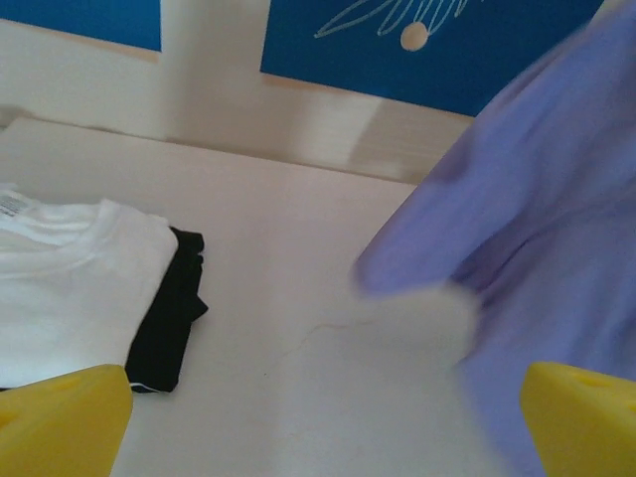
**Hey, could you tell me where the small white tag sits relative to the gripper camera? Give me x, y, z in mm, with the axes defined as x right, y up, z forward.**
(-267, 31, 340)

